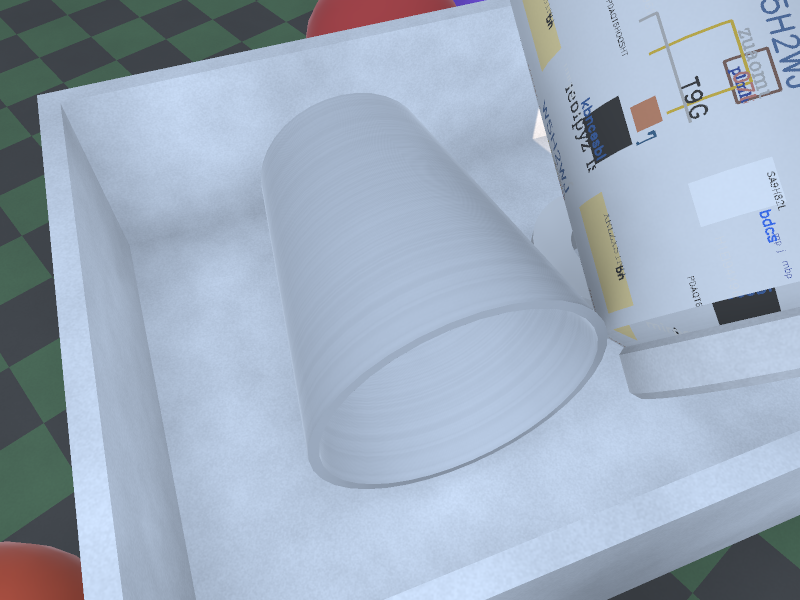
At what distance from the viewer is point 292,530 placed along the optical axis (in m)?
0.211

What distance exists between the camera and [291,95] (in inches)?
10.10

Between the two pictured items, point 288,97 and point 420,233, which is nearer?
point 420,233

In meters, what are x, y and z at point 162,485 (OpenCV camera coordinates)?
(-0.071, 0.055, 0.201)

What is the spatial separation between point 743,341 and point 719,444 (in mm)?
93

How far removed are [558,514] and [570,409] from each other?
0.038 metres

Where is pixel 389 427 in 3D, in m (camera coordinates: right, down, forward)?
(-0.003, 0.042, 0.223)

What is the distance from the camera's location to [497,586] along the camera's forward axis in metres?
0.133

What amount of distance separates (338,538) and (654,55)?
16.2 cm

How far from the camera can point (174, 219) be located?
28.2cm

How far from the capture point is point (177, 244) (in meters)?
0.284

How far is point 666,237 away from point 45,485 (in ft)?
0.677

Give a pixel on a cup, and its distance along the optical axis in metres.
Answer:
[401, 283], 0.162 metres

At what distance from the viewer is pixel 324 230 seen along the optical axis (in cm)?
18.5

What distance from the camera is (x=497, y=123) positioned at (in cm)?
30.8

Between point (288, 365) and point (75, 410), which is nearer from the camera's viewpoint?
point (75, 410)

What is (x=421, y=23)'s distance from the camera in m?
0.254
